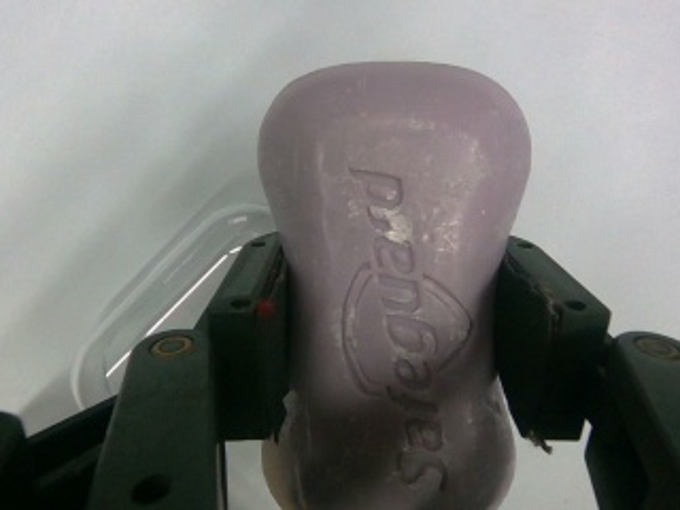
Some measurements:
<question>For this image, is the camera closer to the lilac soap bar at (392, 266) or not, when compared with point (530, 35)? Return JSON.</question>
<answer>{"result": true}</answer>
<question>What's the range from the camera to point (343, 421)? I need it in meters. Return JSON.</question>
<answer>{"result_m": 0.070}</answer>
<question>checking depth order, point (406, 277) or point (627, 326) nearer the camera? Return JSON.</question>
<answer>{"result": "point (406, 277)"}</answer>
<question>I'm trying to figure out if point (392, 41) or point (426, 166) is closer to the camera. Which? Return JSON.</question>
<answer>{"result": "point (426, 166)"}</answer>
